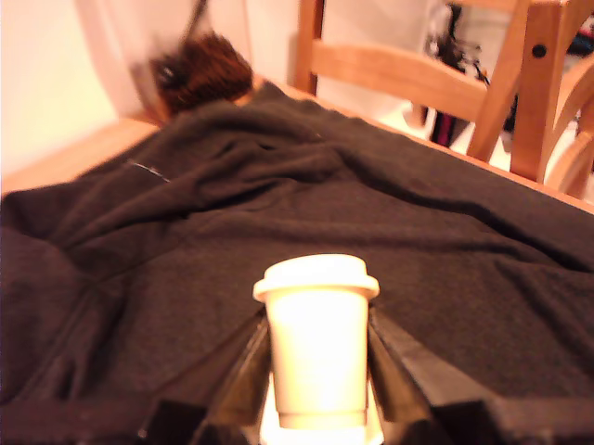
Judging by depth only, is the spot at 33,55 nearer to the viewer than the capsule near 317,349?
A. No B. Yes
A.
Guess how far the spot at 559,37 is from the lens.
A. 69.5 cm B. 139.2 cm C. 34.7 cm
C.
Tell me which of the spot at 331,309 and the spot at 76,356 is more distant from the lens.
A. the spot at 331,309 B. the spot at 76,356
B.
